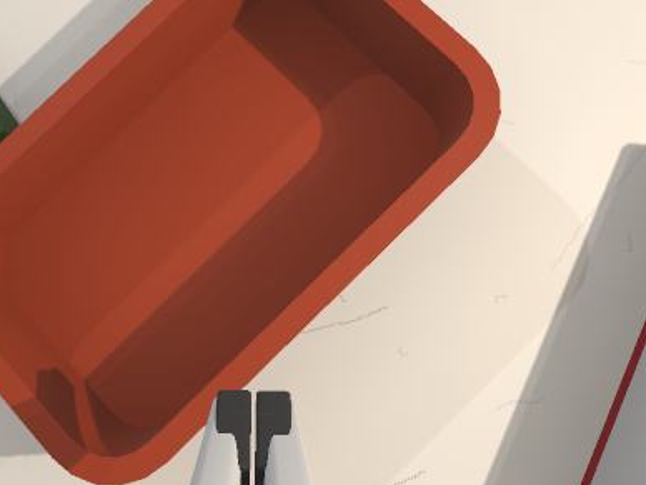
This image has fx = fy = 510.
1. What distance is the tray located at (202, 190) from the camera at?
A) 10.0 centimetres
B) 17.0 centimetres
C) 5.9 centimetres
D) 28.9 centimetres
B
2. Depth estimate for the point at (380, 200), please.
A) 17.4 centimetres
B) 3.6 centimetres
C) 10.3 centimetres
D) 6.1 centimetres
A
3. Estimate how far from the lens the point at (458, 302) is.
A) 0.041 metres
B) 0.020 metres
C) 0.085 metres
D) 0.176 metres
D
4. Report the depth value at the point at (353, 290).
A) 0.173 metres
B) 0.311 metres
A
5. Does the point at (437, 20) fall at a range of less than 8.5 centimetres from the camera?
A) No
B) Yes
A
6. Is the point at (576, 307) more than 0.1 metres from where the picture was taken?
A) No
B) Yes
B
